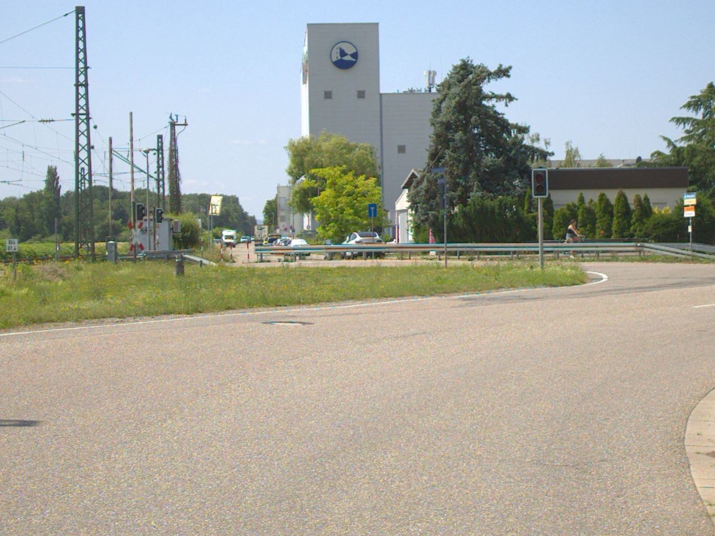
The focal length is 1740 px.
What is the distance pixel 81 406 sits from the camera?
1410cm

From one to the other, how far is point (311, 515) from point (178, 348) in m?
11.0

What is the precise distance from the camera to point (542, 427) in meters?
12.8

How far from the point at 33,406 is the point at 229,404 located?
1584 millimetres

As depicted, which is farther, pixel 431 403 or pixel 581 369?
pixel 581 369

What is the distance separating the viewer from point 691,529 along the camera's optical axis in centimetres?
890

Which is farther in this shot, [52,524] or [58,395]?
[58,395]

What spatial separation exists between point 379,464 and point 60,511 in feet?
8.06

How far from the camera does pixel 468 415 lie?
44.5 feet

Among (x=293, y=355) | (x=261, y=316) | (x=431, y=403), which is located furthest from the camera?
(x=261, y=316)

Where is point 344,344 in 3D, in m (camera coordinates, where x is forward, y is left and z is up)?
(20.87, 0.16, -0.92)

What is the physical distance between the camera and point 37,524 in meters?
8.73

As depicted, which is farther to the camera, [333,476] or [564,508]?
[333,476]

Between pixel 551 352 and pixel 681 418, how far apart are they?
654cm

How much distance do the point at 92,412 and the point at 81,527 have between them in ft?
16.5

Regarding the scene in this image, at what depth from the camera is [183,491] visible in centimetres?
988

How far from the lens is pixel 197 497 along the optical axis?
962 cm

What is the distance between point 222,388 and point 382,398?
159 cm

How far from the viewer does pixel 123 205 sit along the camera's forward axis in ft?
242

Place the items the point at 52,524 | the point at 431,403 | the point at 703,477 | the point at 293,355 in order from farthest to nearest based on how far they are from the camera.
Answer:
the point at 293,355, the point at 431,403, the point at 703,477, the point at 52,524

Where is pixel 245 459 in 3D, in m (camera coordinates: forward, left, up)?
(11.11, 0.72, -1.22)

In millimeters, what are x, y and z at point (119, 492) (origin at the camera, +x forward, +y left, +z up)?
(9873, 1350, -1265)

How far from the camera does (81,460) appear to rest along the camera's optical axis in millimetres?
11014
